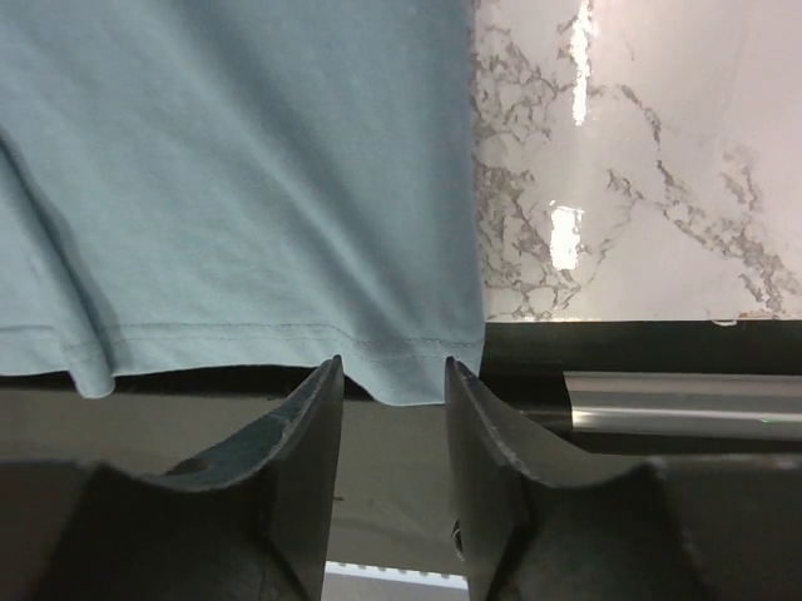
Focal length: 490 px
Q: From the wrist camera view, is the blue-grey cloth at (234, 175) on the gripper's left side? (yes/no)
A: Yes
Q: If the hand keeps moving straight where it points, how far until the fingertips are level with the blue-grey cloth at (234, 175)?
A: Roughly 4.6 centimetres
